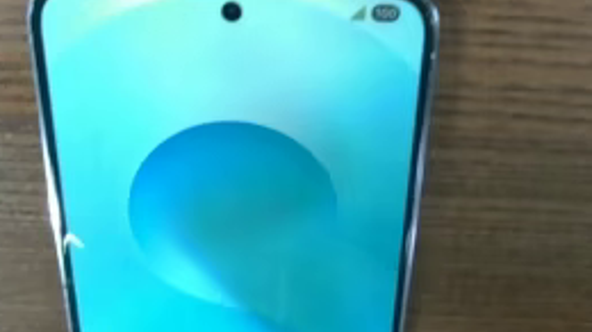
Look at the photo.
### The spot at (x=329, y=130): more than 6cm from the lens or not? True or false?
True.

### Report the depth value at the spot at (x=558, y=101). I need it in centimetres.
About 14.4cm.

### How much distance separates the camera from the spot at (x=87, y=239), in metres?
About 0.148m.

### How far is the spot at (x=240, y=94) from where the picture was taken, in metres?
About 0.133m.

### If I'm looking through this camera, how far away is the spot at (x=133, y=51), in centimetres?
About 12.9cm.

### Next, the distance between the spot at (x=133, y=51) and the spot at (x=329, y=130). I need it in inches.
About 1.5in.

